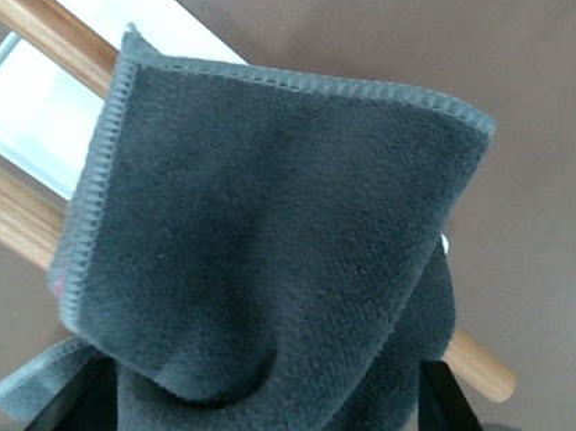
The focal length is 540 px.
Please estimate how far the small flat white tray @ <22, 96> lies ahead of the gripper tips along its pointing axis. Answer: The forward offset of the small flat white tray @ <22, 96> from the gripper's fingertips along the approach axis is 9.4 cm.
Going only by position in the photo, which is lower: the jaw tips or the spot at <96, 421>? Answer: The spot at <96, 421> is lower in the photo.
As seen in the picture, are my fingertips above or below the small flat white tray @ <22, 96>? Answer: In the picture, the fingertips are below the small flat white tray @ <22, 96>.
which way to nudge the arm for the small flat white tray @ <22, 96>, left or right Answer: The lateral correction needed for the small flat white tray @ <22, 96> is to the left.
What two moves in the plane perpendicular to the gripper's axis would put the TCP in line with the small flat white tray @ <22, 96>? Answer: To line the gripper up with the small flat white tray @ <22, 96> in its own frame, it should move 12.1 cm left and 8.9 cm up.
